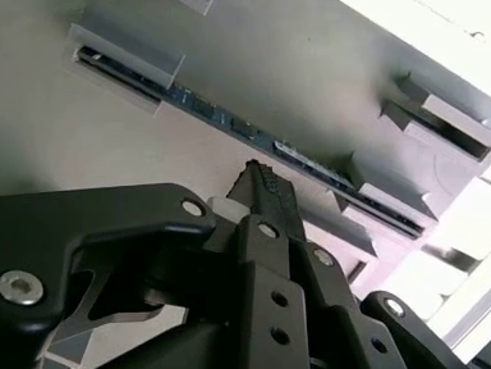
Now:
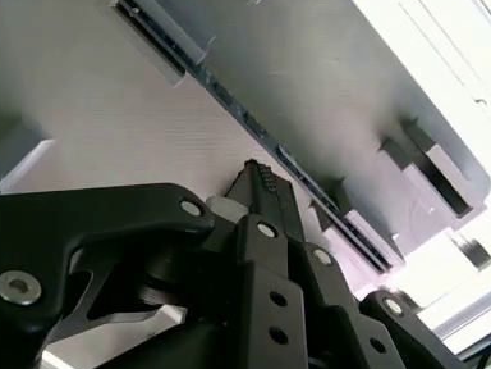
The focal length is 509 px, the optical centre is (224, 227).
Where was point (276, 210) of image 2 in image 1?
[278, 210]
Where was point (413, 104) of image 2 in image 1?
[402, 59]
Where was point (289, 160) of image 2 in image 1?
[287, 153]
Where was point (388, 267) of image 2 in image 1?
[420, 231]
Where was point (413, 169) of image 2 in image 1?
[415, 127]
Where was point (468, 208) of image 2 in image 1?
[487, 149]
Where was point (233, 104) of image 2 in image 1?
[216, 115]
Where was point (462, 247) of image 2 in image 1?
out of view
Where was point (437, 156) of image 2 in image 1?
[437, 107]
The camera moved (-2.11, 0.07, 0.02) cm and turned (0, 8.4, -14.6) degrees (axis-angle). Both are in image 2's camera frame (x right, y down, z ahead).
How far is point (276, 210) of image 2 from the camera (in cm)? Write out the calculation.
In image 1: (278, 210)
Lens distortion: small
With the camera's turn undone = (278, 210) rotated by (0, -8.4, 14.6) degrees = (206, 215)
Shift in x = 206 - 276 = -70 px
Pixels from centre = 206 - 224 = -18 px
Depth = (focal length * move right - pixels from centre * move ahead) / shift = (509 * (-2.11) - (-18) * 0.02) / (-70) = (-1073.99 - (-0.36)) / (-70) = -1073.63 / (-70) = 15.3 cm
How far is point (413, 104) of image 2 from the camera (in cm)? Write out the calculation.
In image 1: (402, 59)
Lens distortion: small
With the camera's turn undone = (402, 59) rotated by (0, -8.4, 14.6) degrees = (357, 105)
Shift in x = 357 - 413 = -56 px
Pixels from centre = 357 - 224 = 133 px
Depth = (focal length * move right - pixels from centre * move ahead) / shift = (509 * (-2.11) - 133 * 0.02) / (-56) = (-1073.99 - 2.66) / (-56) = -1076.65 / (-56) = 19.2 cm
